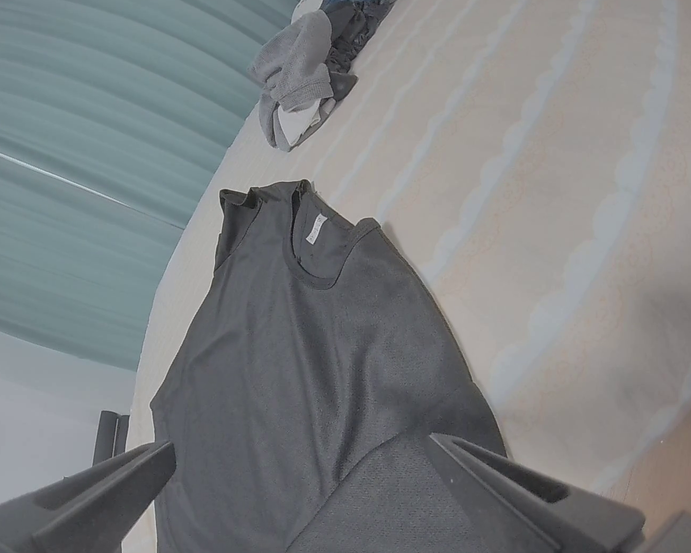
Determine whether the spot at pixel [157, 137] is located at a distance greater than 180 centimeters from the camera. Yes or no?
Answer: no
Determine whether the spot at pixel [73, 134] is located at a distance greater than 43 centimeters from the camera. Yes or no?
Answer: yes
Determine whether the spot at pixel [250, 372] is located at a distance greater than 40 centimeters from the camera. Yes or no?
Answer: no
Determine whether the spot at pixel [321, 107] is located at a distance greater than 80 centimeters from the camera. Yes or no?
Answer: no
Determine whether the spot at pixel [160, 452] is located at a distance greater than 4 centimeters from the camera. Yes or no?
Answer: yes
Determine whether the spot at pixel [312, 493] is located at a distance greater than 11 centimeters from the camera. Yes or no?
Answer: yes
